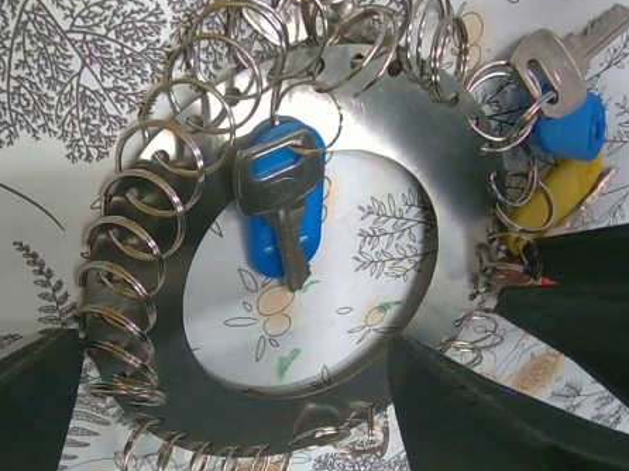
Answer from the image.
Which way, up or down in the image, would the blue-headed key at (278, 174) have to slide to end up at the blue tag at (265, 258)? down
With the blue-headed key fixed, is moving the gripper to the right what it would take to align them? Reply YES or NO. YES
